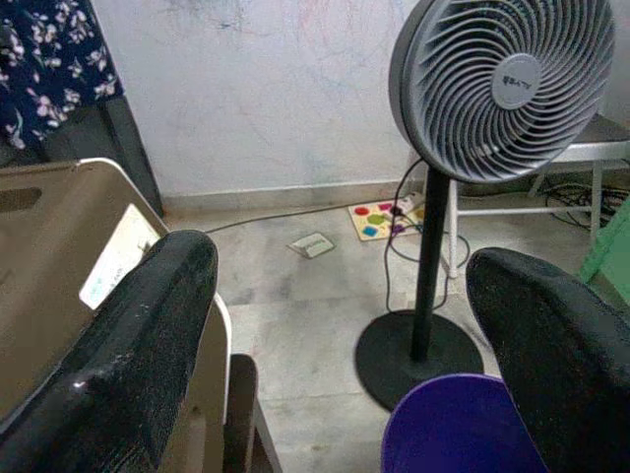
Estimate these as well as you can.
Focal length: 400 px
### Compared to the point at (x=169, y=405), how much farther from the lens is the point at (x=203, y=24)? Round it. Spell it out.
One hundred three centimetres.

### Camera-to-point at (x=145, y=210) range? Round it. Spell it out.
Thirty-one centimetres.

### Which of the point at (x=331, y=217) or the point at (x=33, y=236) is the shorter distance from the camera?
The point at (x=33, y=236).

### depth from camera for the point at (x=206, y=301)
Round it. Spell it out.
Nine centimetres.

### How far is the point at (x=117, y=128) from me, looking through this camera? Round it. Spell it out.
One hundred eighteen centimetres.

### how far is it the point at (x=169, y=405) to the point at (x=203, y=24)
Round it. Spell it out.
One hundred twenty-five centimetres.

